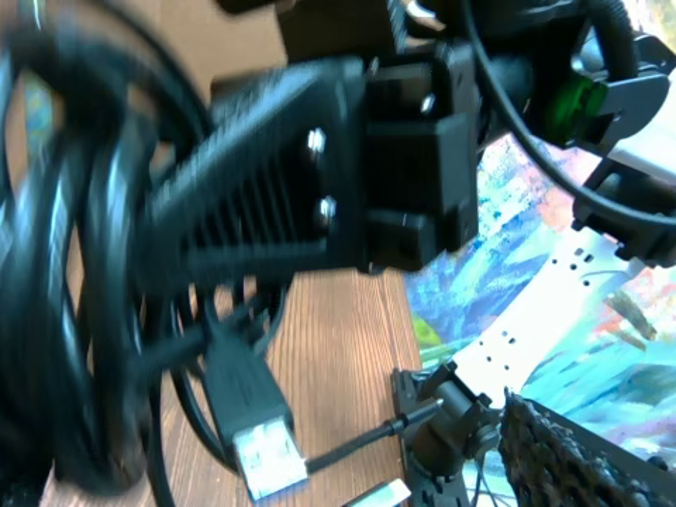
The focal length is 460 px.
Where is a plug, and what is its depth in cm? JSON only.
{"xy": [245, 396], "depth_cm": 10.0}
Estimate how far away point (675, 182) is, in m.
0.35
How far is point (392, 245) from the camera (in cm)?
14.5
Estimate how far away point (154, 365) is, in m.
0.11
